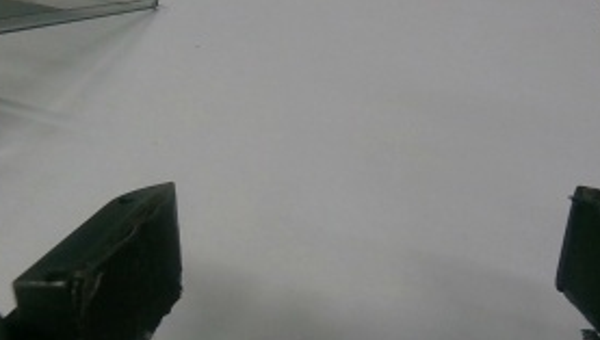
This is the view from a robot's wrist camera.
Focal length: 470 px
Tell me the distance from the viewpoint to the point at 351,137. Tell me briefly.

Measured from the camera, the point at 351,137 is 192 millimetres away.

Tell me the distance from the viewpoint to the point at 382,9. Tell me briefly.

Measured from the camera, the point at 382,9 is 278 millimetres away.

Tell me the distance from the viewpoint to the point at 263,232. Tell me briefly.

Measured from the camera, the point at 263,232 is 155 millimetres away.

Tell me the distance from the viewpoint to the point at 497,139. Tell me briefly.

Measured from the camera, the point at 497,139 is 194 millimetres away.

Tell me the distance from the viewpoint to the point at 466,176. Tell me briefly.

Measured from the camera, the point at 466,176 is 177 millimetres away.

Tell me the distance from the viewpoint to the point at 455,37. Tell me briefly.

Measured from the camera, the point at 455,37 is 257 millimetres away.

